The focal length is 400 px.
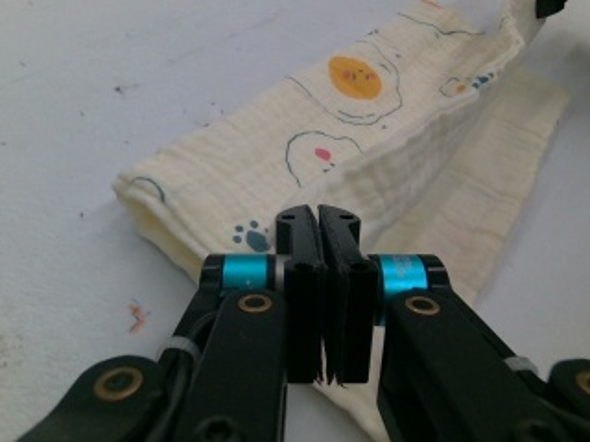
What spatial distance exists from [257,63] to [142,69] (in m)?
0.071

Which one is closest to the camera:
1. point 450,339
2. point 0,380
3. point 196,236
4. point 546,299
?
point 450,339

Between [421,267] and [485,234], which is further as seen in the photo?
[485,234]

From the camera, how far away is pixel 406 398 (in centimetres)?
7.2

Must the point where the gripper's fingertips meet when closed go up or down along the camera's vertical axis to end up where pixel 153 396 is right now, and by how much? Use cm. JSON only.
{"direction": "down", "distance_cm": 1.6}

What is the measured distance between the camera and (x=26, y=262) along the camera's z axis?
5.79 inches

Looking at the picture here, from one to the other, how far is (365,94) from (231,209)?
134 millimetres

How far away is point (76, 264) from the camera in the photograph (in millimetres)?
151

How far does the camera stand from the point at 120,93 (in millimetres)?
216

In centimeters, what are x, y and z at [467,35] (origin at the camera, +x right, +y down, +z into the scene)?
(14.4, -15.5, 34.1)

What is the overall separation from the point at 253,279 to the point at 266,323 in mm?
19

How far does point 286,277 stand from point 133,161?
137mm

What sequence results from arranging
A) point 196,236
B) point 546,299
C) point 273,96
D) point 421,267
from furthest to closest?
point 273,96
point 546,299
point 196,236
point 421,267

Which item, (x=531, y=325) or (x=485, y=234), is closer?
(x=531, y=325)

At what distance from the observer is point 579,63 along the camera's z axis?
347 mm

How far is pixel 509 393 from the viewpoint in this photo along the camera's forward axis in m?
0.053

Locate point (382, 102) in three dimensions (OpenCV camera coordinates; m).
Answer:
(0.055, -0.076, 0.257)

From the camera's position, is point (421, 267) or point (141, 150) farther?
point (141, 150)

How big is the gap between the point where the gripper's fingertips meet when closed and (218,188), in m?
0.082

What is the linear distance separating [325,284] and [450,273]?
4.63 inches

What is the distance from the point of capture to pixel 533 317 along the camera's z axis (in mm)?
178

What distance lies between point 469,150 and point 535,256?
0.246 feet

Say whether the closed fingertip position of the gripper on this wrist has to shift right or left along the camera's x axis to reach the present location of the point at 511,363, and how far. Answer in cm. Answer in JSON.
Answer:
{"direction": "right", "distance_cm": 3.0}

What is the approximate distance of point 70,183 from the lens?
0.173m

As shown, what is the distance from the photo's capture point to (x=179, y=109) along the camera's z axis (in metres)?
0.217

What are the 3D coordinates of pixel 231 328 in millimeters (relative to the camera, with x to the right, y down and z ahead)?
(-10, 18, 65)

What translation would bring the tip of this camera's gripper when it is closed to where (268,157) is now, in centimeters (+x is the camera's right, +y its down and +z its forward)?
(-1.8, -4.0, 9.3)
